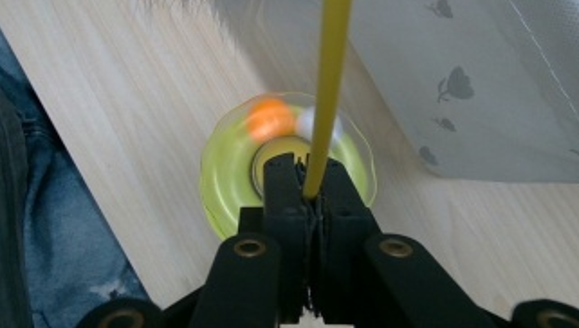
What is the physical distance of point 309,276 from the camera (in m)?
0.09

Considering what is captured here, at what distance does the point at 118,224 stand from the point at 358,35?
24.8 cm

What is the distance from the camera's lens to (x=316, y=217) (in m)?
0.09

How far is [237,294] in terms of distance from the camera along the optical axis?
6.1cm

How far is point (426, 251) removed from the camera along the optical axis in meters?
0.07

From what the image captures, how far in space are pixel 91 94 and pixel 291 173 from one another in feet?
0.91

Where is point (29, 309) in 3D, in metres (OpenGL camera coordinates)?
(-0.242, -0.135, -0.347)

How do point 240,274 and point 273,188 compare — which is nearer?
point 240,274

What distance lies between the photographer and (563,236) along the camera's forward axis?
0.34 meters

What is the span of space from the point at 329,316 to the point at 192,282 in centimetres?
26.4

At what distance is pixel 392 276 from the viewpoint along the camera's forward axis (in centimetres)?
6.6

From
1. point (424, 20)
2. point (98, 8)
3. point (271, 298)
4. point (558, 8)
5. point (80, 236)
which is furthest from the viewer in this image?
point (80, 236)

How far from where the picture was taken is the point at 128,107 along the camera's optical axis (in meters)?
0.33

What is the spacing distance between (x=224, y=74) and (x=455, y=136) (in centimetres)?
18.6

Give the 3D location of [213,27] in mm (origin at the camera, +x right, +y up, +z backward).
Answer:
(-65, 116, -331)

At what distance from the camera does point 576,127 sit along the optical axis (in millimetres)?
166

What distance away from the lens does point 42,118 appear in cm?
37.0

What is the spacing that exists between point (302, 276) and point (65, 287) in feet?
1.11

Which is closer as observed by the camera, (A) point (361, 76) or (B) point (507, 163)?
(B) point (507, 163)

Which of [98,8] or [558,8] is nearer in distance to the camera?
[558,8]

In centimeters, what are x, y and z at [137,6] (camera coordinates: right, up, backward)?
(-13.0, 13.6, -32.8)

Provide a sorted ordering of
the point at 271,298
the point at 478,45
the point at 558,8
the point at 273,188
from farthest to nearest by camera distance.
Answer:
the point at 478,45 → the point at 558,8 → the point at 273,188 → the point at 271,298

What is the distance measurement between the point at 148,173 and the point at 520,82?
26.8cm
